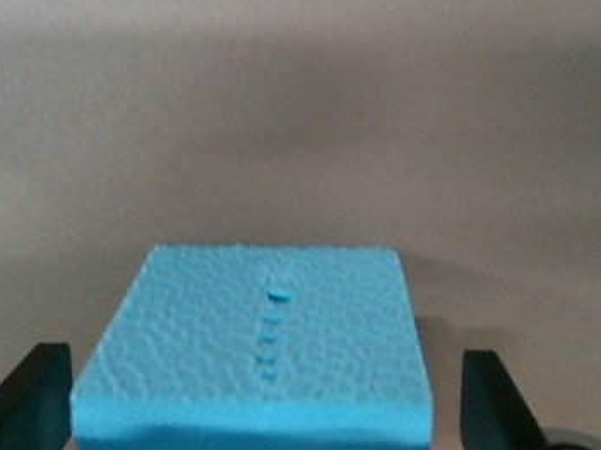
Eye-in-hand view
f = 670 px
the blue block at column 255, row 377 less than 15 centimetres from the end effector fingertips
yep
